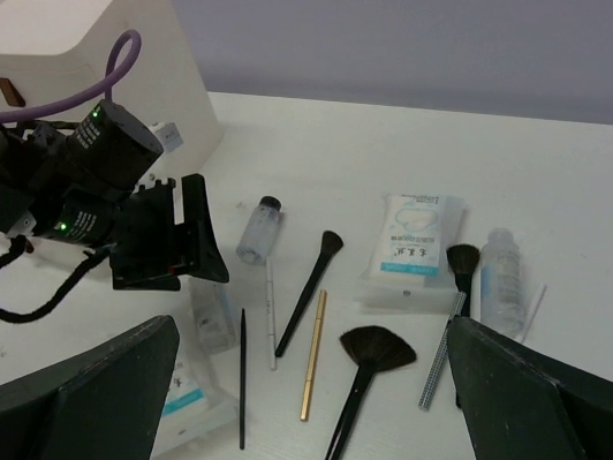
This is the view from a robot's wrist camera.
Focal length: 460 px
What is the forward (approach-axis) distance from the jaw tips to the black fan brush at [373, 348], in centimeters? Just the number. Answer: 15.8
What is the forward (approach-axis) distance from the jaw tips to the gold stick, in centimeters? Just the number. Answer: 23.1
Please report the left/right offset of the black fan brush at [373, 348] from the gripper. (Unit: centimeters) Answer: right: 6.5
